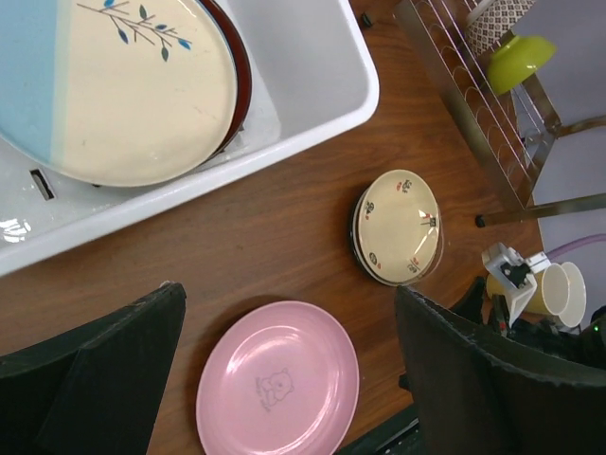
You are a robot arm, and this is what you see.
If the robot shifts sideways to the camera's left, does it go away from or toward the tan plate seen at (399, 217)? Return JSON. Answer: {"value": "away from"}
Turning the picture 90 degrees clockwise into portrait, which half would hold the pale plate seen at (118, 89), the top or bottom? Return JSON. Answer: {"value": "top"}
